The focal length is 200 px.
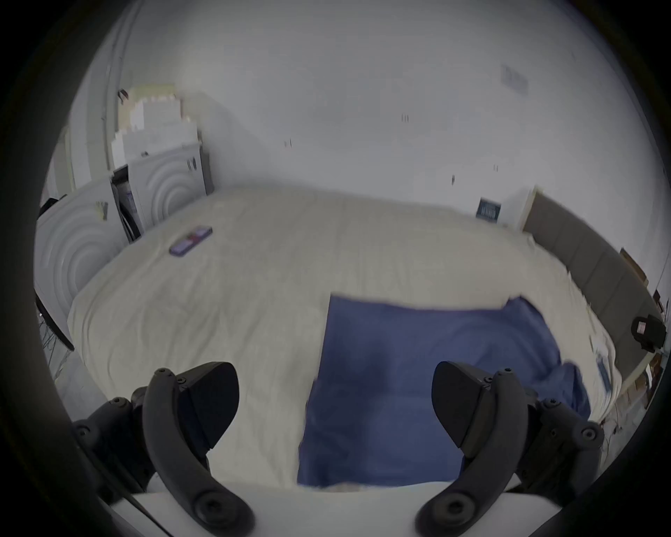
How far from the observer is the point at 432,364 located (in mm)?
298

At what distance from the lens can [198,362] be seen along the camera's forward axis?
263 millimetres

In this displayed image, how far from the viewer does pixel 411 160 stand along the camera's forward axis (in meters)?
0.950

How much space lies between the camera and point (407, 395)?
0.838 ft

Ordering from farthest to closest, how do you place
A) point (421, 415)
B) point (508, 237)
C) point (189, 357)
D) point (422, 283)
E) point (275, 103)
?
point (275, 103) → point (508, 237) → point (422, 283) → point (189, 357) → point (421, 415)

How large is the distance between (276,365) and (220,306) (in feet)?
0.602

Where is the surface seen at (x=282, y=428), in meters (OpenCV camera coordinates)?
(-0.074, 0.218, 0.208)

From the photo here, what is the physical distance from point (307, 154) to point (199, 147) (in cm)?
73.7

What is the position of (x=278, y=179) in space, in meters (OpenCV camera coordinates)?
(-0.369, -0.570, 1.139)

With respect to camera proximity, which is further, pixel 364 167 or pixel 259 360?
pixel 364 167

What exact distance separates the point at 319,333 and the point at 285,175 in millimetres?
1083

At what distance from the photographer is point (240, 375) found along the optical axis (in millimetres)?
262

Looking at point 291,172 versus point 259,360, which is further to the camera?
point 291,172

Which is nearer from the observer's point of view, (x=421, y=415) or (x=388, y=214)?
(x=421, y=415)

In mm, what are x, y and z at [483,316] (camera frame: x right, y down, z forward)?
(351, 114, 380)

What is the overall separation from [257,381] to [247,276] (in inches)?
10.24

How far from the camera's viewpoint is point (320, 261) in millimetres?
506

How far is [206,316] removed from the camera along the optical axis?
1.116ft

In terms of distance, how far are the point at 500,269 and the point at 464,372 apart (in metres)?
0.704

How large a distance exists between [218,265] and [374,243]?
453 mm

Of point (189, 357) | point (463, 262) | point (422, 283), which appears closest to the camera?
point (189, 357)

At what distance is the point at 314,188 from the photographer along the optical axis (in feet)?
3.750

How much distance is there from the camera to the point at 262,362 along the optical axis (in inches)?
11.25
